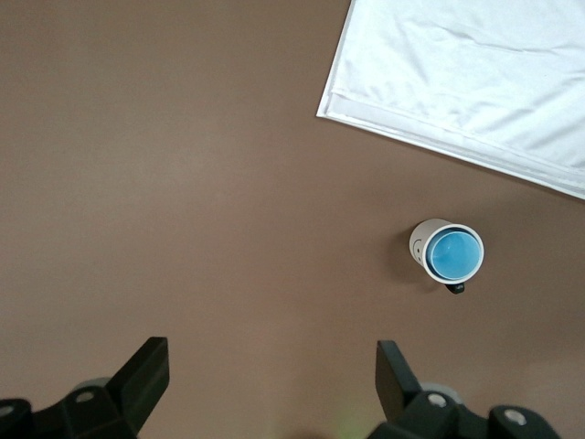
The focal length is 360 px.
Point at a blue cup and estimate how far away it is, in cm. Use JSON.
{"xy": [453, 251], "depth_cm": 54.8}
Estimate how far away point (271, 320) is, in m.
0.658
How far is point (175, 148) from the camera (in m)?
0.612
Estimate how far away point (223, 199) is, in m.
0.624
